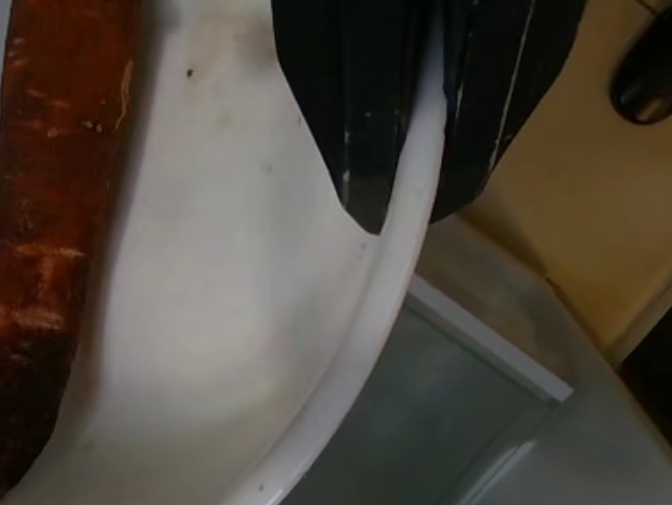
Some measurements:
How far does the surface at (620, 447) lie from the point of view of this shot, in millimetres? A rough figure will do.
around 361 millimetres
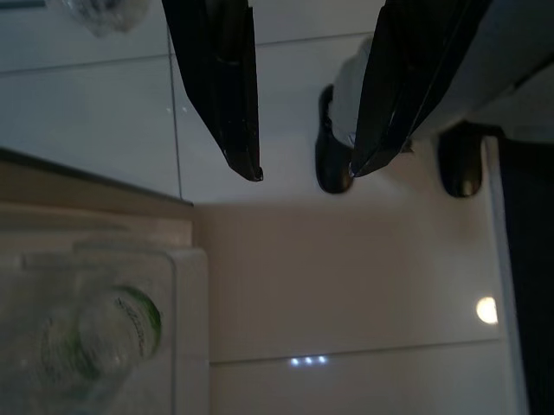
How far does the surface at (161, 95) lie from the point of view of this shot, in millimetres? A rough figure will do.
around 640 millimetres
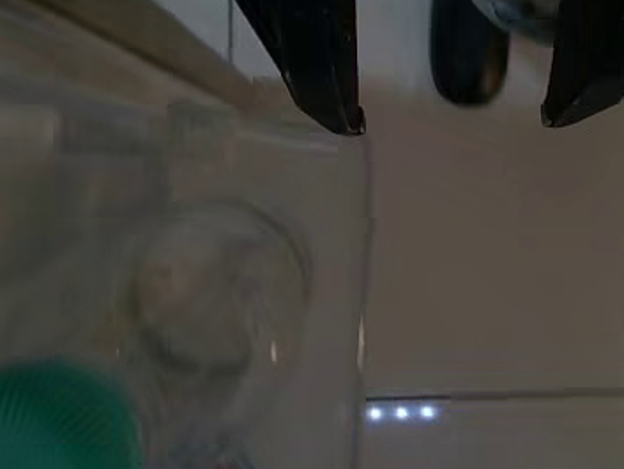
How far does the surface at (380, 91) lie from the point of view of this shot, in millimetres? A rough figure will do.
around 619 millimetres
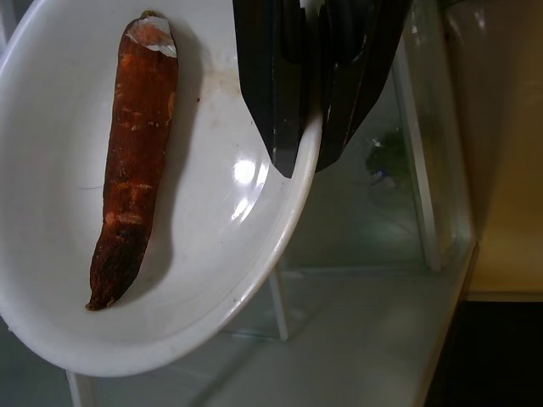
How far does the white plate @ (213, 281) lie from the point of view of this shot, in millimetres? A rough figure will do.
around 121 millimetres
